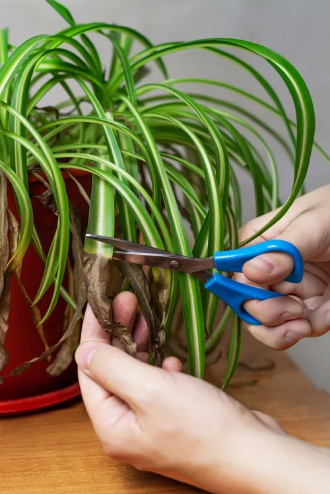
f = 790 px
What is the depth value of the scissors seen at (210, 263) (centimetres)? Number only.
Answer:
55.0
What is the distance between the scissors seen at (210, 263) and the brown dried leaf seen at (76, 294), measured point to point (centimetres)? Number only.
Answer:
12.5
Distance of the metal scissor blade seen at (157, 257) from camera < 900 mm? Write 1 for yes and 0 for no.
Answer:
1
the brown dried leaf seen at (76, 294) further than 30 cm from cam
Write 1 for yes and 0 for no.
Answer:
1
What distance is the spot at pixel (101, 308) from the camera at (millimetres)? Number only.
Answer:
540
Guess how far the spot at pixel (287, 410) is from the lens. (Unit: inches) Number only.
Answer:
27.0
